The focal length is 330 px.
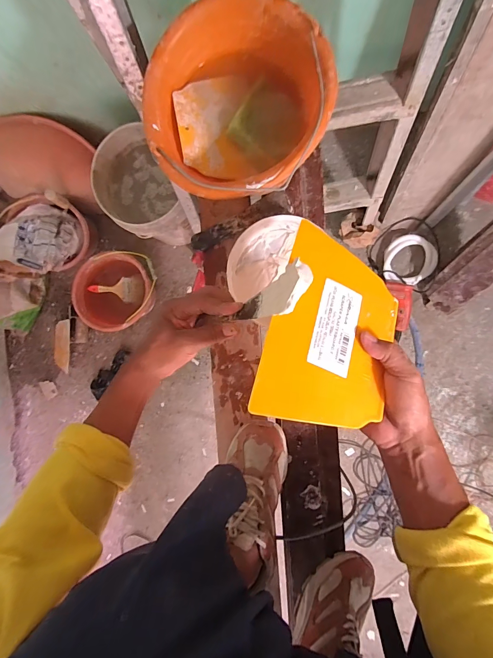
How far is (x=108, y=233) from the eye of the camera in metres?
1.371

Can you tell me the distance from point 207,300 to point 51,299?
129.3 centimetres

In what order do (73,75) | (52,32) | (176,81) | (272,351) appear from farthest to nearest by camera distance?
(73,75) > (52,32) > (176,81) > (272,351)

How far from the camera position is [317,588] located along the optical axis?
22.25 inches

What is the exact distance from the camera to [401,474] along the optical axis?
36.0cm

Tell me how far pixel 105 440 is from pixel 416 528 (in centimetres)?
34.3

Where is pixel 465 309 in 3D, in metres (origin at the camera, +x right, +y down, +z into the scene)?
(0.818, -0.074, 1.239)

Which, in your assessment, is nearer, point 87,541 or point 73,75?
point 87,541

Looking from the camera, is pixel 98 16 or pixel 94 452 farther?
pixel 98 16

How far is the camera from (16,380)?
4.743 ft

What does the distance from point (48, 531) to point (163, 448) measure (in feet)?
3.698

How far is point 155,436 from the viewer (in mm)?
1402

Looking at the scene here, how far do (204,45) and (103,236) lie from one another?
1.044m

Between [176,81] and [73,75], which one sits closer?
[176,81]

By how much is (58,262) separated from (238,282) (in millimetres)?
835

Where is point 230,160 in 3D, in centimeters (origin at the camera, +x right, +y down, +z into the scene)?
(-2.4, -25.5, 50.4)

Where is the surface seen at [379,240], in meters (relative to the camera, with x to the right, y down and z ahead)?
(0.500, -0.332, 1.244)

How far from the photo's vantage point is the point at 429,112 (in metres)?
0.742

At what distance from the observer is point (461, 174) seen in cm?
94.1

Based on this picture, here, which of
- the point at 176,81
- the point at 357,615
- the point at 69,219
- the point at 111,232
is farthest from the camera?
the point at 111,232

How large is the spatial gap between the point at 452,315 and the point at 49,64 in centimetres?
146.6

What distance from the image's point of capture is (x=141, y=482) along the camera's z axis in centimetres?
137.9

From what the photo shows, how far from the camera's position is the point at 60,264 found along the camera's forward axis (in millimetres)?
1133
